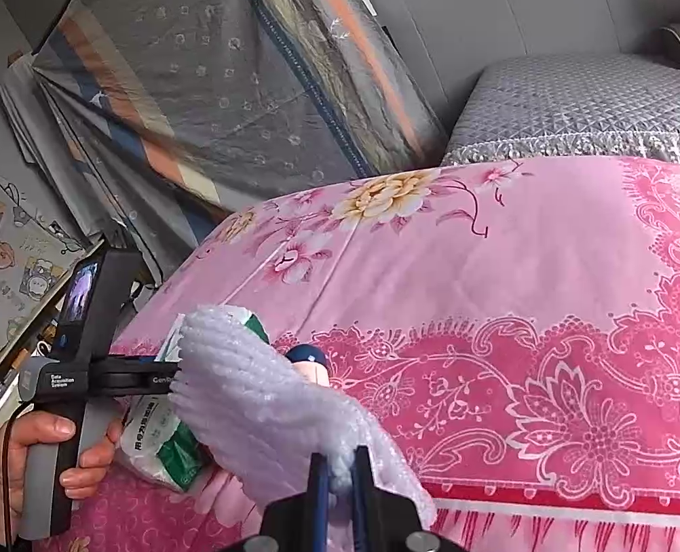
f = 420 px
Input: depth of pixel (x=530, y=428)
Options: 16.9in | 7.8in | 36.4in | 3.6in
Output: 7.8in
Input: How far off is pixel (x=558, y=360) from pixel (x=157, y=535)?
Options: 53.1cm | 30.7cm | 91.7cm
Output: 30.7cm
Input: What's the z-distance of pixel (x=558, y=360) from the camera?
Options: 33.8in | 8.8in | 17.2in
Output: 8.8in
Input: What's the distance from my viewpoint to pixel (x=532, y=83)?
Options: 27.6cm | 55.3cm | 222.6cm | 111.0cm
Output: 111.0cm
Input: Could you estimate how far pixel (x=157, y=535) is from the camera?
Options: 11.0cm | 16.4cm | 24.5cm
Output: 24.5cm
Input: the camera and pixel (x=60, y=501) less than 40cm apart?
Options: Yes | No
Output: Yes
